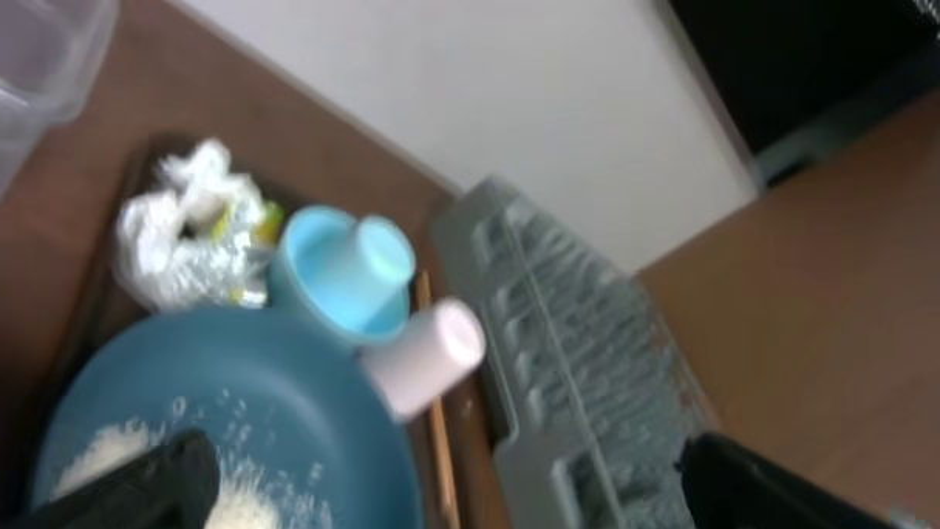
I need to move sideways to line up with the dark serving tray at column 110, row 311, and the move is 194 mm left.
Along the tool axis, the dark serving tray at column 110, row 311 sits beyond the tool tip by 178 mm.
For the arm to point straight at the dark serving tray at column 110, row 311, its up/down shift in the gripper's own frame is 70 mm down.
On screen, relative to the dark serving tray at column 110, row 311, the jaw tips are lower.
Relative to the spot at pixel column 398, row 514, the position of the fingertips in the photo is higher.
